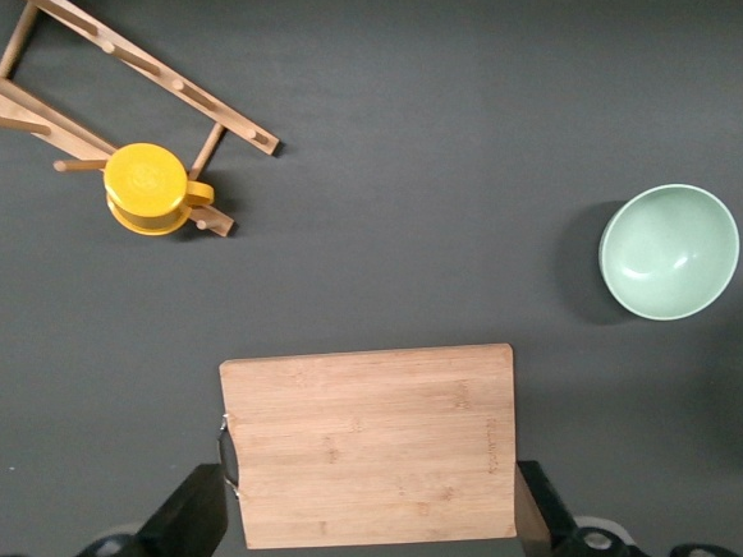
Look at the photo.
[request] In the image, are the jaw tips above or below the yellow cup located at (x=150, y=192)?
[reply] The jaw tips appear below the yellow cup located at (x=150, y=192) in the image.
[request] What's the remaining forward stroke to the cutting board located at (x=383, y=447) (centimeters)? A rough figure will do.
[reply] 40 cm more.
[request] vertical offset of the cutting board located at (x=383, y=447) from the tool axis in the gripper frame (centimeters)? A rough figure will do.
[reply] The up/down move of the end effector in its own frame that lines it up with the cutting board located at (x=383, y=447) is 14 cm down.
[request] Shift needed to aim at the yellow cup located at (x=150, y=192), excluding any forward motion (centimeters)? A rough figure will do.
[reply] Move the gripper 21 cm to the left and 14 cm up.
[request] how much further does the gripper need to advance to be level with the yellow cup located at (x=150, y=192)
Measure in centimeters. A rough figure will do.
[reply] That'd be 29 cm.
